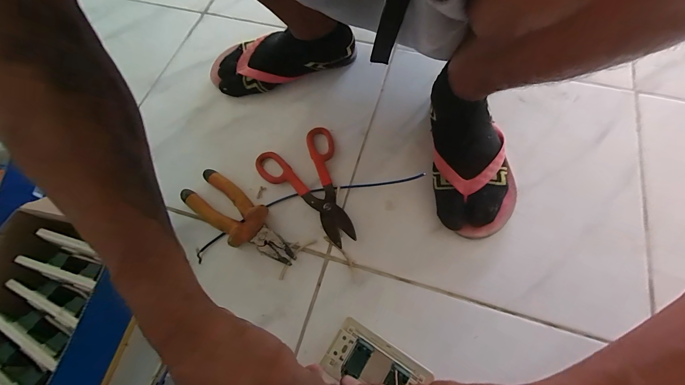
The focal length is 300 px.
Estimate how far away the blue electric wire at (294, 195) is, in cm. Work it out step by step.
Edge pixels: (198, 261), (425, 172)
True span across the line of sight ~ 35.0 cm
Apparent span = sqrt((425 - 198)**2 + (261 - 172)**2) = 244 px
Depth = focal length * true span / apparent span = 300 * 35.0 / 244 = 43.0 cm
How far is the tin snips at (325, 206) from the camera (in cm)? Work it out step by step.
Edge pixels: (306, 135), (356, 240)
True span across the line of sight ~ 16.8 cm
Apparent span = sqrt((356 - 306)**2 + (240 - 135)**2) = 116 px
Depth = focal length * true span / apparent span = 300 * 16.8 / 116 = 43.4 cm
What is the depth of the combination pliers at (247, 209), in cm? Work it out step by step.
Edge pixels: (202, 173), (296, 259)
True span across the line of sight ~ 17.8 cm
Apparent span = sqrt((296 - 202)**2 + (259 - 173)**2) = 127 px
Depth = focal length * true span / apparent span = 300 * 17.8 / 127 = 42.0 cm
